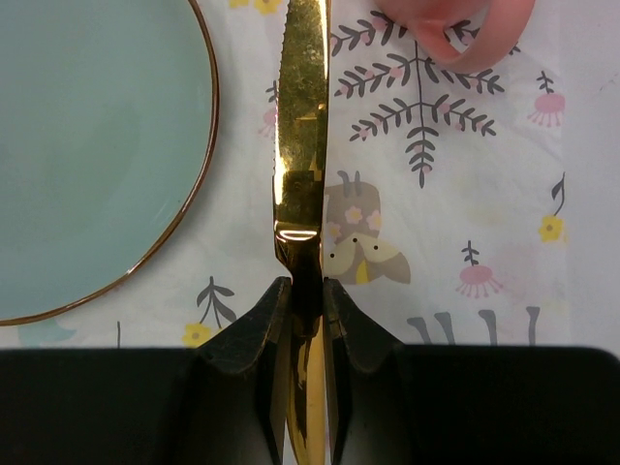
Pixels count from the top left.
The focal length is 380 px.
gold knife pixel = 302,116
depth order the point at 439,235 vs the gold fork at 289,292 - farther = Gold fork not found.
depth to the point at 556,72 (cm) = 20.0
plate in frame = 1.
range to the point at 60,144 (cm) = 18.1
